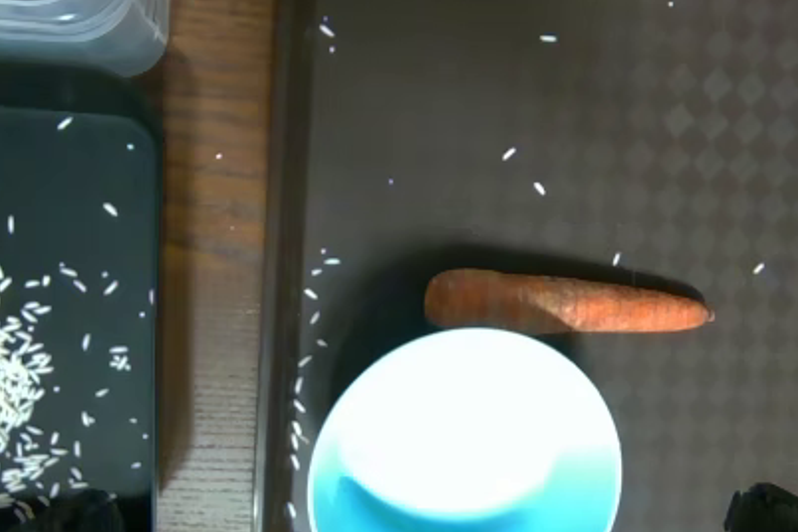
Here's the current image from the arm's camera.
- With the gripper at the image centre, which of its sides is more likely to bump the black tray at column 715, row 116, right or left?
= right
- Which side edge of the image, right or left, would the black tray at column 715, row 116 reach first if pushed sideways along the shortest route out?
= right
